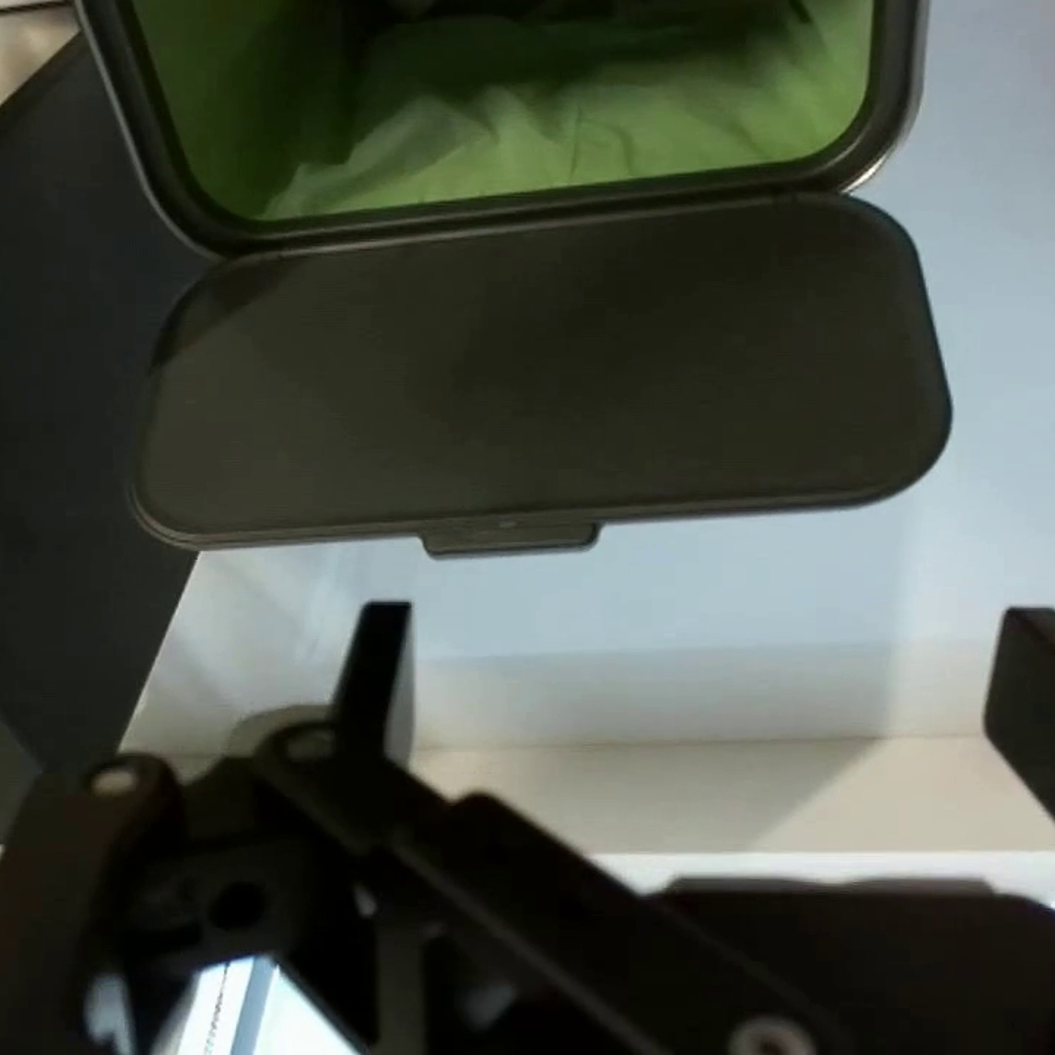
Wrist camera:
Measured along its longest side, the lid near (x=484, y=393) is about 23 cm.
